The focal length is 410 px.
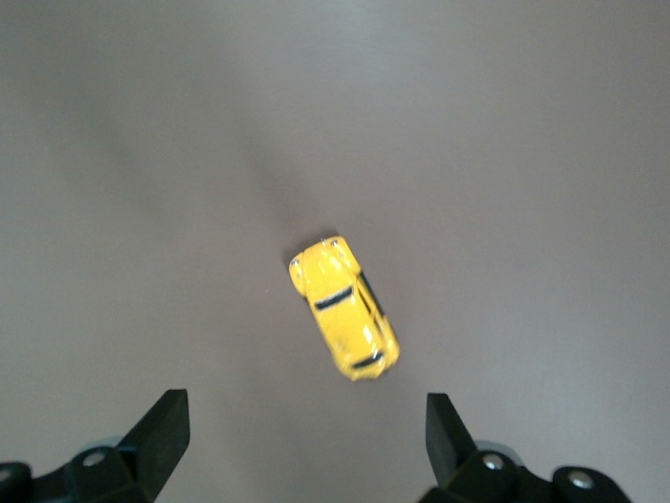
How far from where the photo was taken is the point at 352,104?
28.1 cm

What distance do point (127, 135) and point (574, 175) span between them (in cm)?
31.9

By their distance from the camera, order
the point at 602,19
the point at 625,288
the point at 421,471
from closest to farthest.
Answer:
the point at 602,19
the point at 625,288
the point at 421,471

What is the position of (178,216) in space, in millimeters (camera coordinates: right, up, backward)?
(-117, 27, -298)

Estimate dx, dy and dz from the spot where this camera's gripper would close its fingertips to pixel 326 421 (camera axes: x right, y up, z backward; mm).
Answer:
(2, -71, -150)

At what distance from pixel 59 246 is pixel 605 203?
402 mm

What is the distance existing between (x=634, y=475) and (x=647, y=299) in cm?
13.7

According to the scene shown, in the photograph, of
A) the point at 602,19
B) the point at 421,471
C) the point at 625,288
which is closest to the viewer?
the point at 602,19

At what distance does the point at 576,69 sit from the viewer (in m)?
0.270

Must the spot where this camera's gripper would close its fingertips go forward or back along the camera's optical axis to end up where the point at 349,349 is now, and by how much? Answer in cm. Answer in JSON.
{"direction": "forward", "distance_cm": 11.0}

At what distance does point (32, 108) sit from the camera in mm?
293

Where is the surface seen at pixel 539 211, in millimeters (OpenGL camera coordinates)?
(142, 30, -284)

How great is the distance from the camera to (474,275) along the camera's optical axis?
0.293 metres

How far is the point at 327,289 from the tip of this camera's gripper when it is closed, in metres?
0.113

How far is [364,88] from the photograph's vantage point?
0.279 m

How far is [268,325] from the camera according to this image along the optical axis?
30.6 cm

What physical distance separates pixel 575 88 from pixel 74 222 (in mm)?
371

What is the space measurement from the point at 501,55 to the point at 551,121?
5.6 centimetres

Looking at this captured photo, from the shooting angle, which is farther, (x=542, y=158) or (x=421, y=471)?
(x=421, y=471)

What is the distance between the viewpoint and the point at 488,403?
0.305 meters

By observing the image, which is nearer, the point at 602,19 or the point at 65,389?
the point at 602,19

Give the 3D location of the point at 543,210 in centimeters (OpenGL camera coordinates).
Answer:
(14.5, 3.0, -28.3)

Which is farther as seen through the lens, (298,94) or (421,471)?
(421,471)

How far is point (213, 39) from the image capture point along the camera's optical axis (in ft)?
0.918

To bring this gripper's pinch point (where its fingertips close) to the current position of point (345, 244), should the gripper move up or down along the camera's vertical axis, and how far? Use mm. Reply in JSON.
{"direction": "up", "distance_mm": 66}

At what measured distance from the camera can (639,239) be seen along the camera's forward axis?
0.927 feet

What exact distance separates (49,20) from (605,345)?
46.2 centimetres
